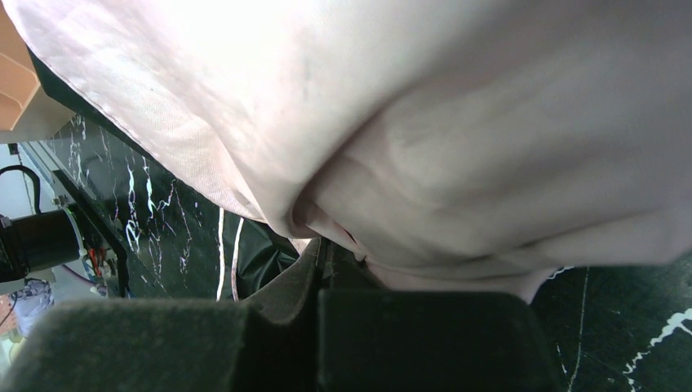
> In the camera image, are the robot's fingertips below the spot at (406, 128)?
Yes.
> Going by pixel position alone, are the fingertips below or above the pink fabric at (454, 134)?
In the camera image, the fingertips are below the pink fabric at (454, 134).
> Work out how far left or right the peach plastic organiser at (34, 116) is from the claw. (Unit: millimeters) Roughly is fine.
Best guess: 276 millimeters left.
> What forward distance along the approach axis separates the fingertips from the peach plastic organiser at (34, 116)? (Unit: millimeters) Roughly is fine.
186 millimeters more.
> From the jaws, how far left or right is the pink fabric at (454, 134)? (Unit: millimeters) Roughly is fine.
Should be 38 millimeters right.
